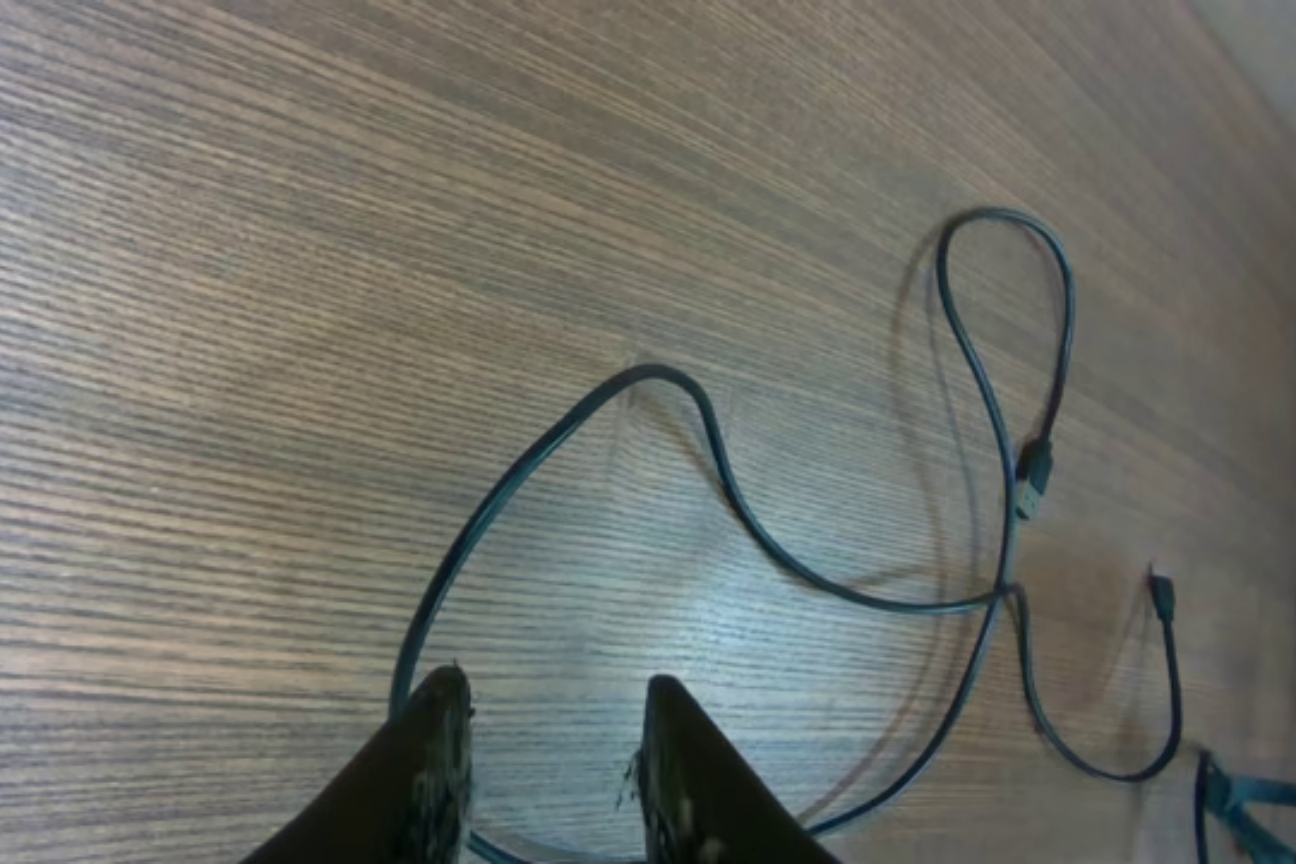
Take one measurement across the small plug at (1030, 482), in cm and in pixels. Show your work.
Actual size ≈ 3.3 cm
Edge pixels: (1022, 516), (1041, 440)
Size in pixels = √((1041 − 1022)² + (516 − 440)²) = 78 px
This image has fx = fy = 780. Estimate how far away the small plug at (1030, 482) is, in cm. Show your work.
Distance = focal length × actual size ÷ size in pixels = 780 × 3.3 ÷ 78 = 33.0 cm
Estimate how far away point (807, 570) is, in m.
0.246
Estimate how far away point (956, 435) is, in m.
0.292
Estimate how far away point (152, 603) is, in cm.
15.0
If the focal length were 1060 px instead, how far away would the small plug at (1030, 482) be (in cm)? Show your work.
Distance = focal length × actual size ÷ size in pixels = 1060 × 3.3 ÷ 78 = 44.8 cm
